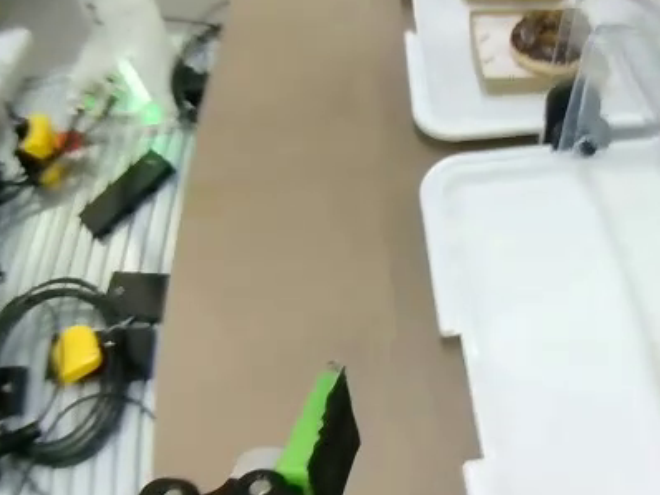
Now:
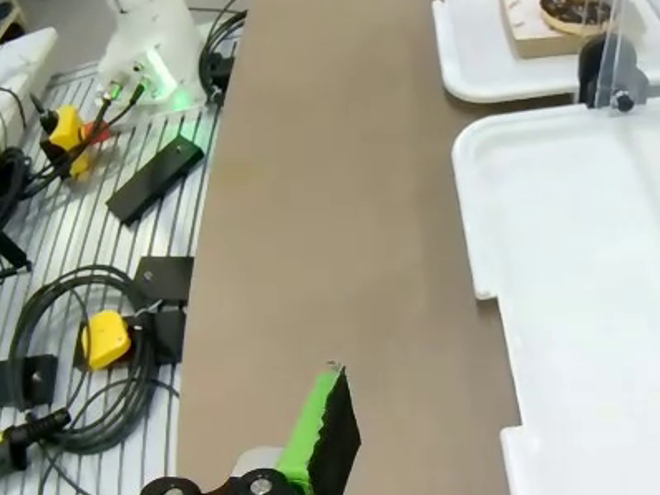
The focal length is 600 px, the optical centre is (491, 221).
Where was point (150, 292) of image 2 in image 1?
[122, 307]
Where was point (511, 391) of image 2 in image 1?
[472, 426]
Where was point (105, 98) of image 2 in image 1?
[78, 108]
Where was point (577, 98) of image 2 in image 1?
[543, 139]
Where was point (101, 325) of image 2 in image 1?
[74, 339]
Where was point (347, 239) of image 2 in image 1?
[317, 271]
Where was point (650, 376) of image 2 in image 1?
[604, 413]
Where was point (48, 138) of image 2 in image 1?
[22, 145]
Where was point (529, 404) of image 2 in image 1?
[491, 438]
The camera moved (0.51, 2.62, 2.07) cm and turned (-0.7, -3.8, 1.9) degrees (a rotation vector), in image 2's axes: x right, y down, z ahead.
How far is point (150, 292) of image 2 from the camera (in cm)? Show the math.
In image 1: (122, 307)
Lens distortion: too large to triangulate
Depth ≈ 61.8 cm
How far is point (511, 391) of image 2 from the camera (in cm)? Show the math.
In image 1: (472, 426)
Lens distortion: too large to triangulate
Depth ≈ 40.8 cm
